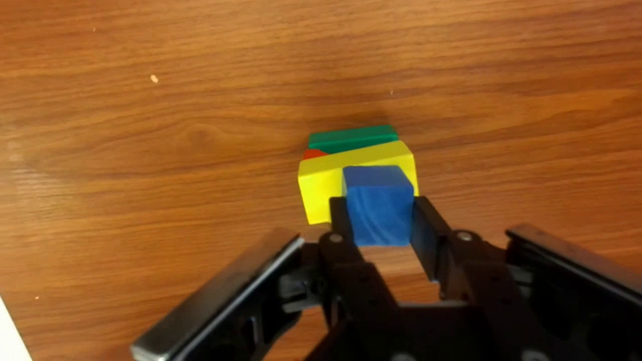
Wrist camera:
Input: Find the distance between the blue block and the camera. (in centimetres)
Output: 15.9 cm
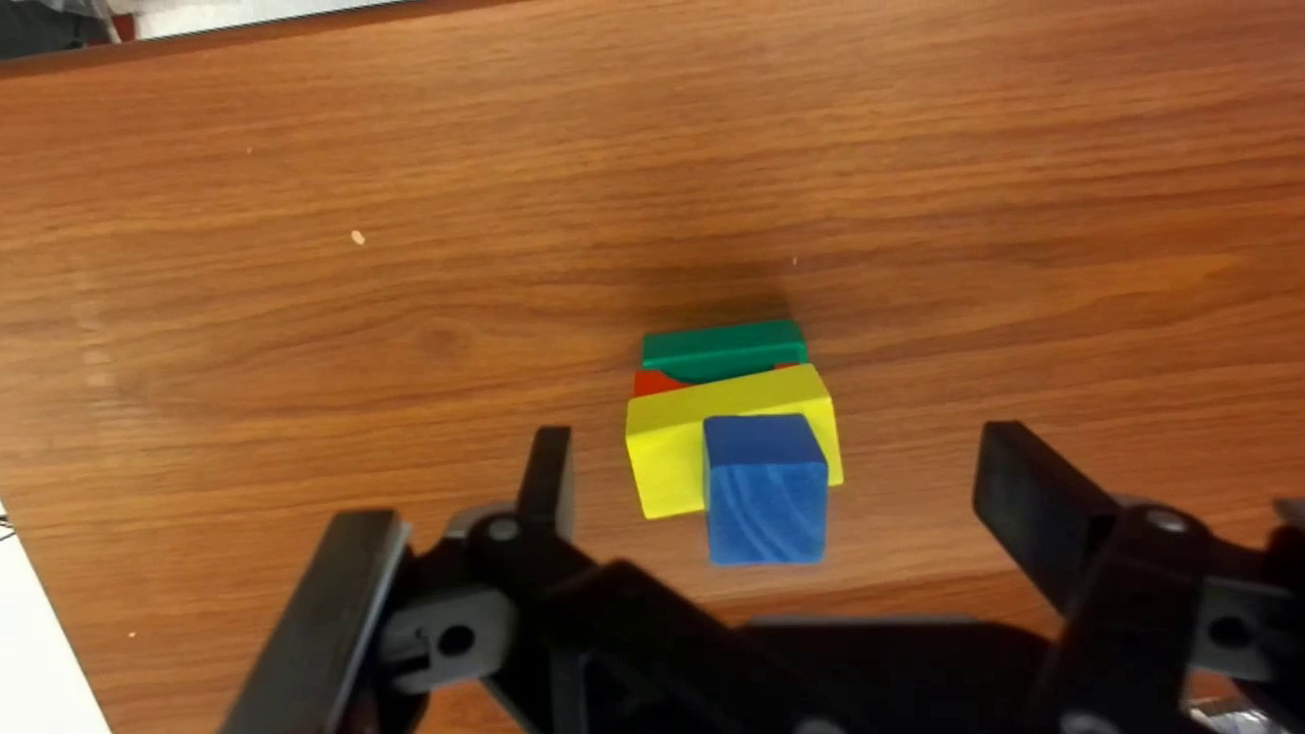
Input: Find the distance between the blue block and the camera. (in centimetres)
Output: 17.7 cm
